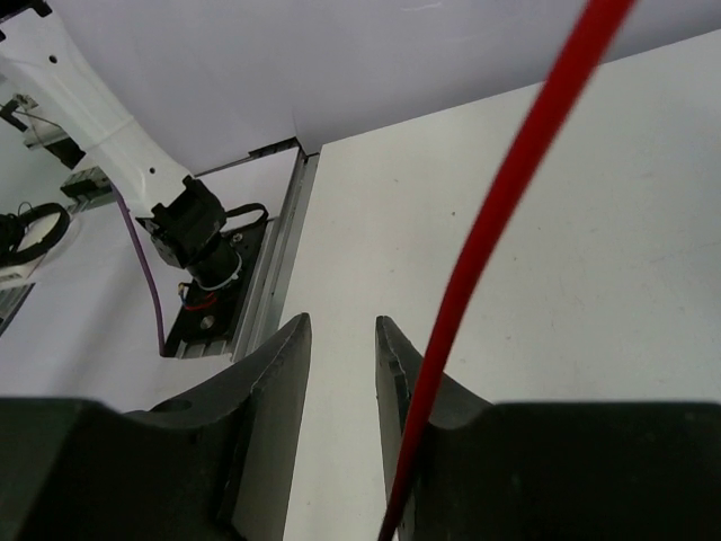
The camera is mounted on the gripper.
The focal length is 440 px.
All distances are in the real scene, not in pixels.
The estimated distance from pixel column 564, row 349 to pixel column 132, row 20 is 73.5 centimeters.
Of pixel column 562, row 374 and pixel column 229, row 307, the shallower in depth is pixel column 562, row 374.
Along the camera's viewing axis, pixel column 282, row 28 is 64.8 centimeters out.
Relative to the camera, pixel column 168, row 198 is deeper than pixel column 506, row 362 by 9.0 centimeters.
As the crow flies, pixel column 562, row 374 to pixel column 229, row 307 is 38.2 centimeters.
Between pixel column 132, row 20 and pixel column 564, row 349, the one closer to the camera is pixel column 564, row 349.
